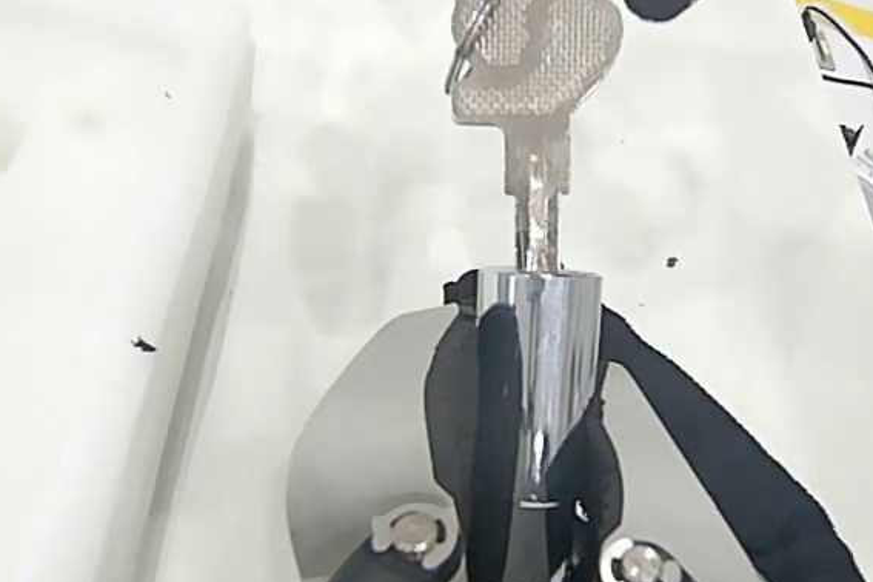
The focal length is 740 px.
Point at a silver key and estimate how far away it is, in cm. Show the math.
Position in the image: (536, 48)
Endpoints: (445, 85), (581, 100)
Size in the image = √((581 - 445)² + (100 - 85)²) = 137 px
True size ≈ 2.1 cm
Depth = focal length × true size / size in the image = 740 × 2.1 / 137 = 11.3 cm
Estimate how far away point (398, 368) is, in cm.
9.7
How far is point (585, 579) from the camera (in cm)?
11.1
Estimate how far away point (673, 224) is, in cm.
31.1
